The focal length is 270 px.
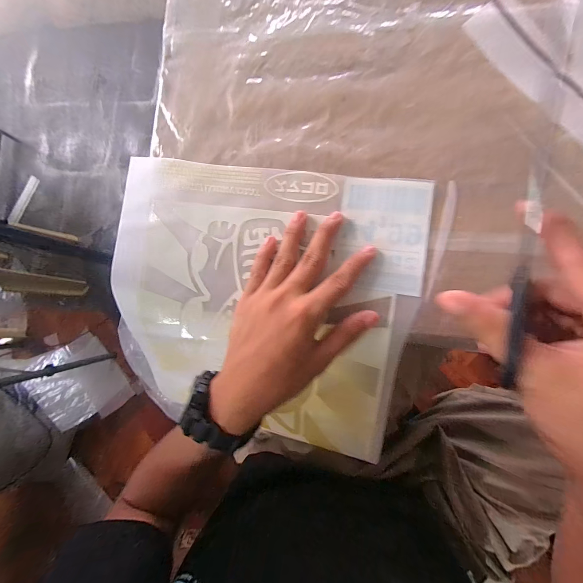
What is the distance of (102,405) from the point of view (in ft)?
3.682

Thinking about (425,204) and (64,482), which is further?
(64,482)

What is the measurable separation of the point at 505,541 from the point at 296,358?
35.6cm

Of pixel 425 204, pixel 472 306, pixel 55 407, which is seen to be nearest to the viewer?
pixel 472 306

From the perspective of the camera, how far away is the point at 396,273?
0.764 ft

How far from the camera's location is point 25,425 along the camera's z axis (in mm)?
1061

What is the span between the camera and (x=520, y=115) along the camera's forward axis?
22.6 centimetres

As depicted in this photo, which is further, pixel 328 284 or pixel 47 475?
pixel 47 475

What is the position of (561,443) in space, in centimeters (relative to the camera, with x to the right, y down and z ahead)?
(13.8, 7.8, 13.9)

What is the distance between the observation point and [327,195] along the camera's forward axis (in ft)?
0.815

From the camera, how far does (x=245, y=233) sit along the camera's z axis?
258 mm

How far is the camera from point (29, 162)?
4.194ft

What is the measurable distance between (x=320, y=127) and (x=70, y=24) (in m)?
1.794

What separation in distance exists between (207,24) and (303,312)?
315 mm

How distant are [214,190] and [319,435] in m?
0.263

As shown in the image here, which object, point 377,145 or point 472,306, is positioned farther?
point 377,145

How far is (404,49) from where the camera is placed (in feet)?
0.802

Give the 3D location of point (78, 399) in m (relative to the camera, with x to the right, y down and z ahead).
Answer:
(-0.844, 0.427, 1.076)

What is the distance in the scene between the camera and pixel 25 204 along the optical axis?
1.286 metres

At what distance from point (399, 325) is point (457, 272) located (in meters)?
0.063

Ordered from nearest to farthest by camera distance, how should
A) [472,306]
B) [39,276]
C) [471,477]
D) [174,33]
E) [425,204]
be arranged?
1. [472,306]
2. [425,204]
3. [174,33]
4. [471,477]
5. [39,276]

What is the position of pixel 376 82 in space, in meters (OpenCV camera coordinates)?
(0.078, -0.191, 0.248)

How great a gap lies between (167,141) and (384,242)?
0.786 ft
